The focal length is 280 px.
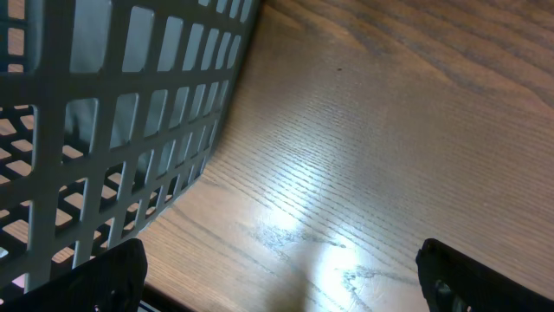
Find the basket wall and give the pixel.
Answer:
(113,130)

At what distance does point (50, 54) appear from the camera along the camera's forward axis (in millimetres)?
82

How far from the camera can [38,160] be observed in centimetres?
9.3

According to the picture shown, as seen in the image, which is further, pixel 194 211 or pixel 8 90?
pixel 194 211

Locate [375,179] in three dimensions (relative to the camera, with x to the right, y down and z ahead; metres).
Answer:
(0.092, 0.022, 0.269)

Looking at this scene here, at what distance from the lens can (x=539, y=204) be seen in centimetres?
23.4

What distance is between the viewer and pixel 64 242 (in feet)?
0.40

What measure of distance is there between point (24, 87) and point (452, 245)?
31.8 centimetres

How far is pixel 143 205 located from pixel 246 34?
6.34 inches

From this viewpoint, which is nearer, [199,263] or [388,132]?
[388,132]

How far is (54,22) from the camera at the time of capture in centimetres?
7.9

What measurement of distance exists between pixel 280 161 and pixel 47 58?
22.4 cm

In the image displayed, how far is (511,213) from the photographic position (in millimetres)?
242

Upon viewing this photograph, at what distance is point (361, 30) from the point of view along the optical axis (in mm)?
240

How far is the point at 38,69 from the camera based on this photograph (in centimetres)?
8.0

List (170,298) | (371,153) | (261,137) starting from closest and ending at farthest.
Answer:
(371,153), (261,137), (170,298)

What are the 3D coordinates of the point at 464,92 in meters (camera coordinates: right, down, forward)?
(0.153, -0.053, 0.229)

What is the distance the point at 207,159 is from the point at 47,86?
0.651 feet
